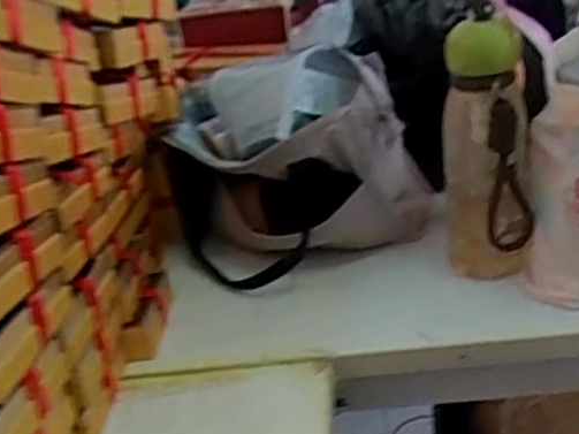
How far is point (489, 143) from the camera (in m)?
0.58
